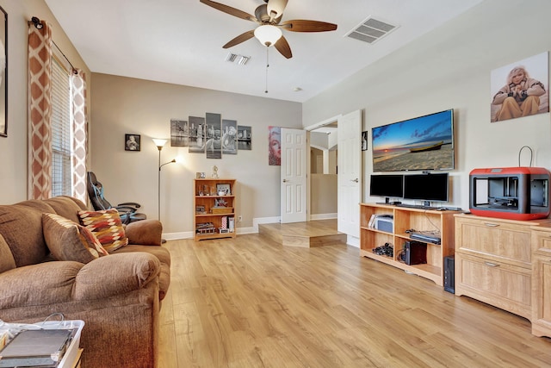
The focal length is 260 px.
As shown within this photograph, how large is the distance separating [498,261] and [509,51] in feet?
6.40

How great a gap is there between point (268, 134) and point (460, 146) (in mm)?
3643

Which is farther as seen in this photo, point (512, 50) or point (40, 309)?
point (512, 50)

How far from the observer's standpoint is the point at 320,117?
210 inches

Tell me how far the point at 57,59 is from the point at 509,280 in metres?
5.07

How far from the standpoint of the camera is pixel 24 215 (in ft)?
4.66

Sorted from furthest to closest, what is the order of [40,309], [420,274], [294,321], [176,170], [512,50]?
[176,170] > [420,274] > [512,50] > [294,321] > [40,309]

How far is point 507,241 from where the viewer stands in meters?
2.14

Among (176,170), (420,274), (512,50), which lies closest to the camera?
(512,50)

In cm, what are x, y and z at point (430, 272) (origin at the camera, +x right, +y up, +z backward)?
(172, -98, -286)

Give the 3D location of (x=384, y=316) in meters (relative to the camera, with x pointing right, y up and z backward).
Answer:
(0.88, -1.08, -2.09)

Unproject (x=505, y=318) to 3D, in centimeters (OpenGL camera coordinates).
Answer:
(185, -108, -207)

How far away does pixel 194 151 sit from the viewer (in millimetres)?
5043

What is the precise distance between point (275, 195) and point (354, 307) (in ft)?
12.0

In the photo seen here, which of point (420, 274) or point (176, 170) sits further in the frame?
point (176, 170)

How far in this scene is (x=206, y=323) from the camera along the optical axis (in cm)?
202

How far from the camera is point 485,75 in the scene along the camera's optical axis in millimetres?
2617

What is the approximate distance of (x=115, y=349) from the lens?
119 cm

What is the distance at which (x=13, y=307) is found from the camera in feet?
3.53

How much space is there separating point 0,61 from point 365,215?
414cm

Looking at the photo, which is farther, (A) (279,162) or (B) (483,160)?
(A) (279,162)

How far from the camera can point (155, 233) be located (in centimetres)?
243

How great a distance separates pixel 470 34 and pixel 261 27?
2211mm
